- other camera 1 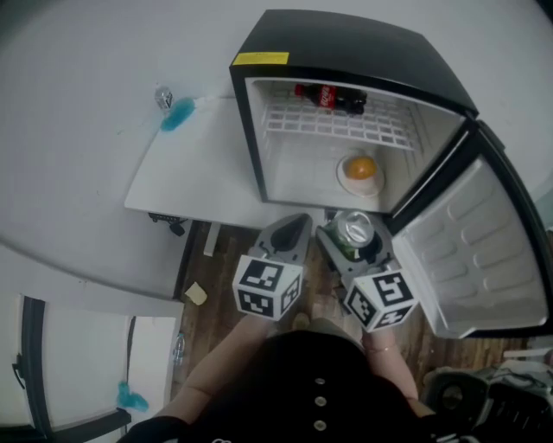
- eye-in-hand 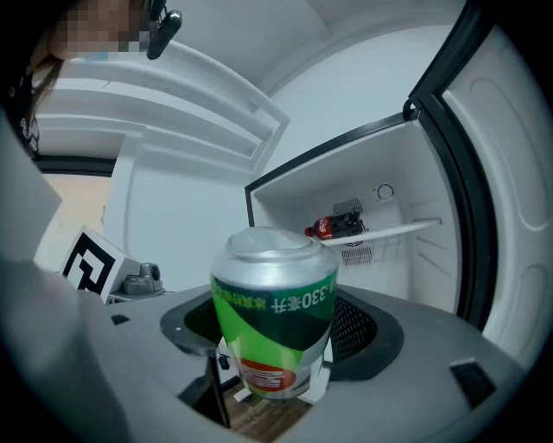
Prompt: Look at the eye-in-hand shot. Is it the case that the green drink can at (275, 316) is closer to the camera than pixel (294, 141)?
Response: Yes.

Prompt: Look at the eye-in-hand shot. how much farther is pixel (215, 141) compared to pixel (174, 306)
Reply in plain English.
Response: Depth difference is 89.5 cm.

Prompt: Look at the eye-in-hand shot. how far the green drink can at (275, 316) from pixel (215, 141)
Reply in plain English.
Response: 127.7 cm or so.

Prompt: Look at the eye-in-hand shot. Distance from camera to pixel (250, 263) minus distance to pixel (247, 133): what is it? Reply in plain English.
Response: Roughly -101.3 cm.

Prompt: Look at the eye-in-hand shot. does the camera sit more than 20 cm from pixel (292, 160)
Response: Yes.

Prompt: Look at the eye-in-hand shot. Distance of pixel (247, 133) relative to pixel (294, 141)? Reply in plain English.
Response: It's about 53.3 cm.

